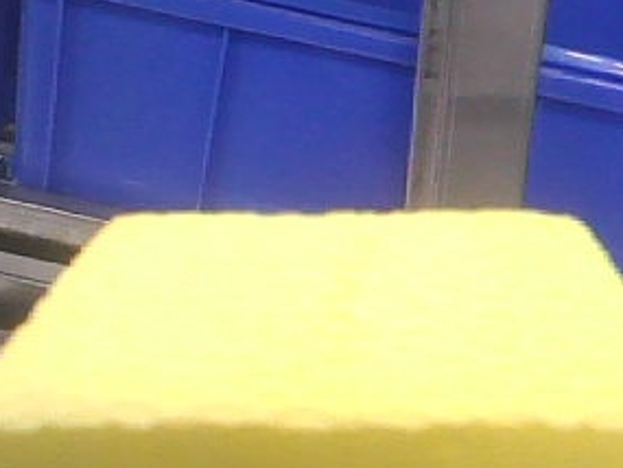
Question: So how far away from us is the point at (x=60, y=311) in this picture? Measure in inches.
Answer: 3.4 inches

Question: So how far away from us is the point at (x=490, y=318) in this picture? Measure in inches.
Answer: 3.3 inches

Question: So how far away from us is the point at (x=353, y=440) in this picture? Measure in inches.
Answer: 2.8 inches

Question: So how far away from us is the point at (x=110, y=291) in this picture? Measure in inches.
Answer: 3.5 inches

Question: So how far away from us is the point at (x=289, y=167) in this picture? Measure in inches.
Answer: 26.2 inches

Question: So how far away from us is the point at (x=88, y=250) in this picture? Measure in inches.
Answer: 3.9 inches

